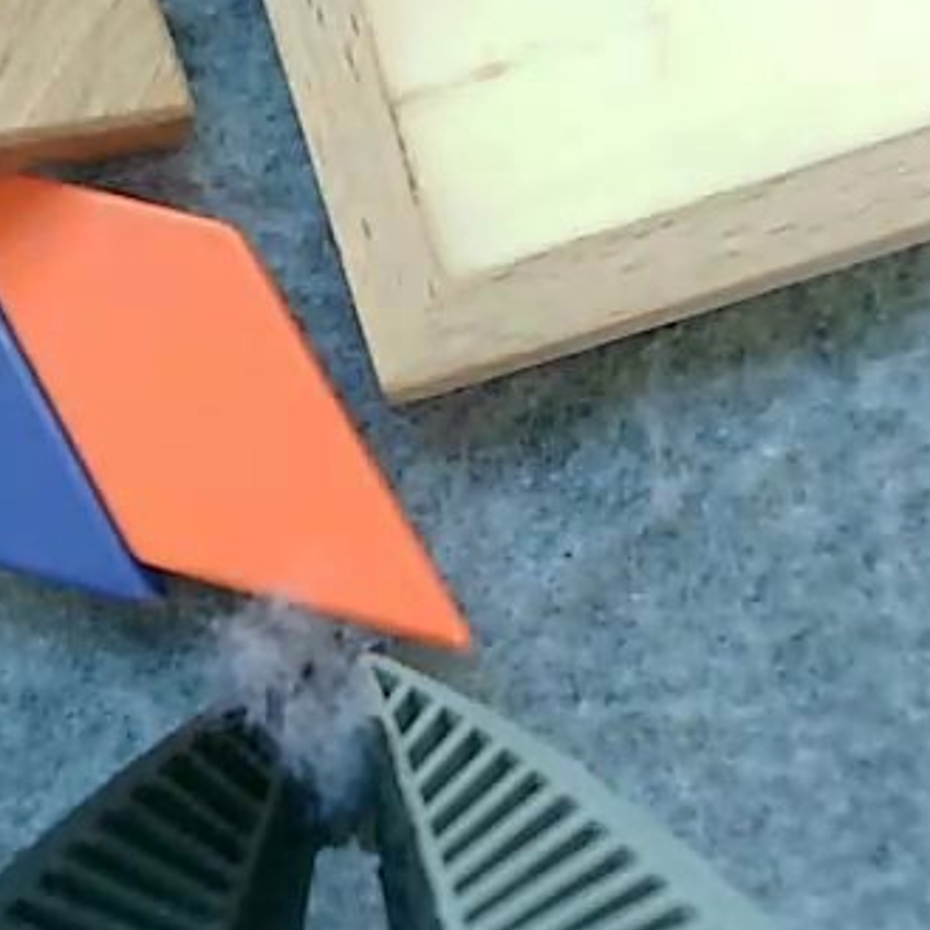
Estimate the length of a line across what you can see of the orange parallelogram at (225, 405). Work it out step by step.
True size ≈ 2.5 cm
Edge pixels: (95, 481), (313, 356)
Size in pixels = √((313 − 95)² + (481 − 356)²) = 251 px
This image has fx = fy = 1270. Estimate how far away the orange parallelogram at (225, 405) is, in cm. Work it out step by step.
Distance = focal length × true size ÷ size in pixels = 1270 × 2.5 ÷ 251 = 12.6 cm
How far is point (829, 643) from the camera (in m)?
0.129
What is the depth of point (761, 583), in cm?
13.0
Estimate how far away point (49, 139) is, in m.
0.126
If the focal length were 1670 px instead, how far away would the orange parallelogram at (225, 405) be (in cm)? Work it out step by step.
Distance = focal length × true size ÷ size in pixels = 1670 × 2.5 ÷ 251 = 16.6 cm
